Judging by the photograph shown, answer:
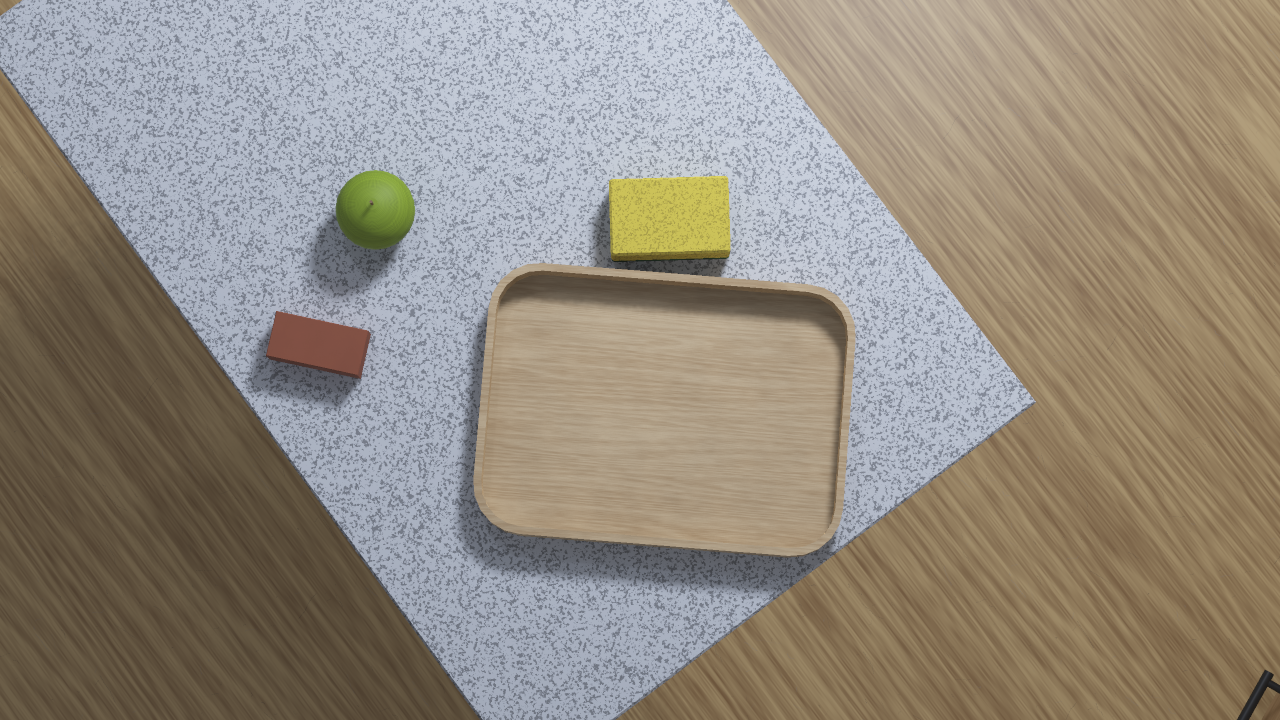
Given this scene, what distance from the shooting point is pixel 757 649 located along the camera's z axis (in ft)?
10.525

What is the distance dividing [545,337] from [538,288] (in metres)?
0.042

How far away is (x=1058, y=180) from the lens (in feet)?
10.716

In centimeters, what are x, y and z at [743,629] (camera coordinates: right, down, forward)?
(11.0, 28.7, 321.0)

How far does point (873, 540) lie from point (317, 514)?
59.5 centimetres

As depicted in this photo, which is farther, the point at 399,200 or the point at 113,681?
the point at 113,681

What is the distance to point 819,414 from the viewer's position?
2.499m

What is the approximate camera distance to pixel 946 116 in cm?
327.5

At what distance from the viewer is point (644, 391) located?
2501 millimetres

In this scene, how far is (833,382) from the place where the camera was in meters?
2.502

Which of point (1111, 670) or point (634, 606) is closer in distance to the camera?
point (634, 606)

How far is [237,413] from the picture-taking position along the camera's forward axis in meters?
3.238

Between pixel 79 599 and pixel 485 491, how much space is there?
87.5 centimetres

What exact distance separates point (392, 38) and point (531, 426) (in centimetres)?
34.9

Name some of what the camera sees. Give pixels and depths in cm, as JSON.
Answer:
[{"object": "sponge", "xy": [669, 218], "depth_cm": 248.4}]

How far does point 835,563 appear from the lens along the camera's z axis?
126.71 inches

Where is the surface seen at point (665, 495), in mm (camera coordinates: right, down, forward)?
(21, 112, 2491)
